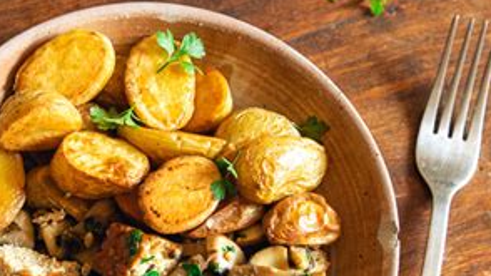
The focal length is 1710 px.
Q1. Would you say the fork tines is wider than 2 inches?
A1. nope

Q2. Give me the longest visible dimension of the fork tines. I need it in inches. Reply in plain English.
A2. Maybe 2.0 inches.

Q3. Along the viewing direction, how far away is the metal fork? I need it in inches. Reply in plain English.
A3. The metal fork sits about 28.1 inches away.

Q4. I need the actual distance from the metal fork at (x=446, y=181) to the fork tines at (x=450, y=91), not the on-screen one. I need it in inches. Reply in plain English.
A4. 1.6 inches

